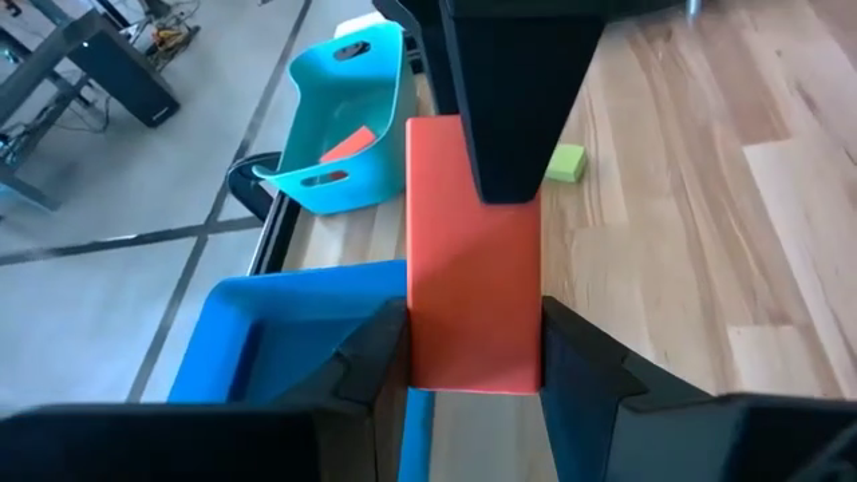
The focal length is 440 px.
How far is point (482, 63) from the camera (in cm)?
6.8
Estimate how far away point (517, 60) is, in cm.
6.8
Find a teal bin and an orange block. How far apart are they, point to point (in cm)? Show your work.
Teal bin: at (352, 75), depth ≈ 52.2 cm
Orange block: at (474, 256), depth ≈ 9.5 cm
Offset across the image ≈ 23.2 cm
Depth offset = 52.2 - 9.5 = 42.7 cm
Straight-line distance = √(offset across the image² + depth offset²) = √(23.2² + 42.7²) = 48.6 cm
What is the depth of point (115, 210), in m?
2.433
